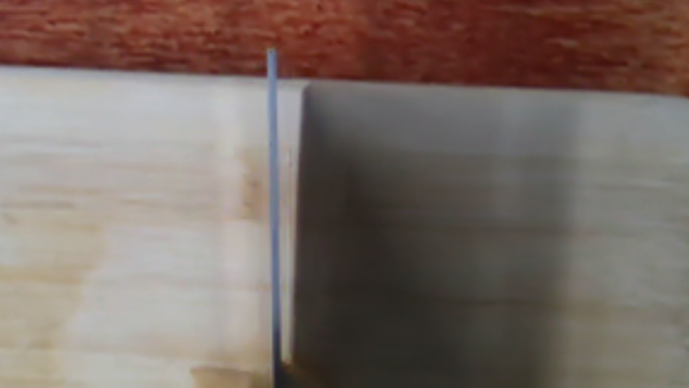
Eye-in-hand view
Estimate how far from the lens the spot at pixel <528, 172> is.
30.0 centimeters

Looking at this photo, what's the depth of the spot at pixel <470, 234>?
30.2 centimeters

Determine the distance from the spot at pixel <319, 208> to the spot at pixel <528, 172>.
5.8 centimeters

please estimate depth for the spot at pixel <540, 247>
30.2 centimeters

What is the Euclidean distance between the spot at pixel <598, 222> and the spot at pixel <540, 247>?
1.7 centimeters

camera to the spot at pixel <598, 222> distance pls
30.1 centimeters

